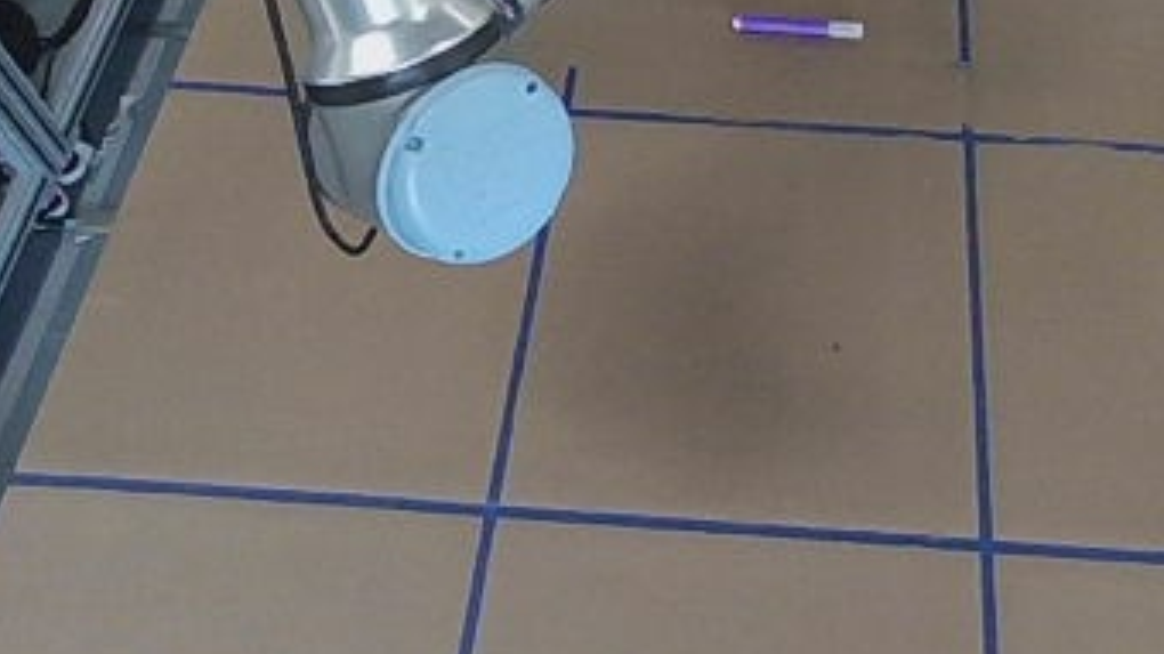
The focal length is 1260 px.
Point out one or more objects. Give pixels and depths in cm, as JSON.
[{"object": "purple highlighter pen", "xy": [768, 25], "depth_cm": 131.4}]
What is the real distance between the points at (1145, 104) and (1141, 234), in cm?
15.6
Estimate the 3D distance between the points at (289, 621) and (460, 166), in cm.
49.5
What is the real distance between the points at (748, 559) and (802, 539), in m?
0.047
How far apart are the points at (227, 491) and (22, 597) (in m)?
0.164
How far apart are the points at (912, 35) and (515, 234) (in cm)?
68.7
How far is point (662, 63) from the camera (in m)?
1.291
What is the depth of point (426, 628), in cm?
97.3
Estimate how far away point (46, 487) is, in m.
1.035
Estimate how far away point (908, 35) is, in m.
1.313
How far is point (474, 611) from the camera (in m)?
0.978
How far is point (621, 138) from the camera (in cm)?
123.4
